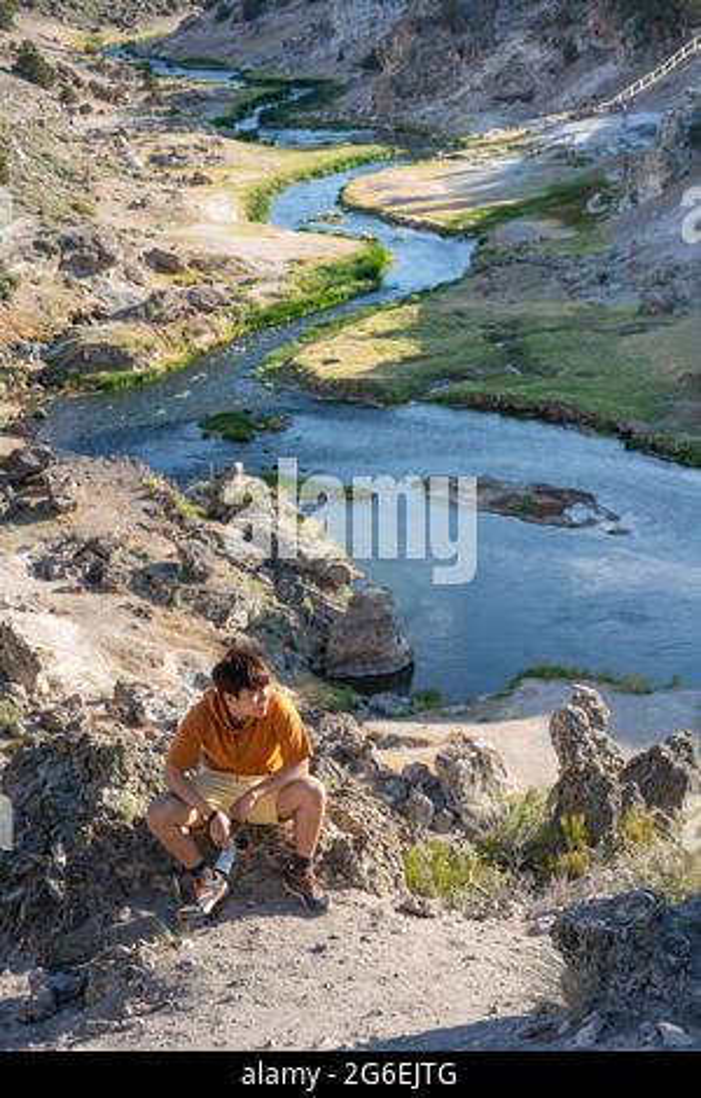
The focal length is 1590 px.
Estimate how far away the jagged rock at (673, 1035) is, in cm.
829.7
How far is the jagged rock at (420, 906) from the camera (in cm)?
1208.6
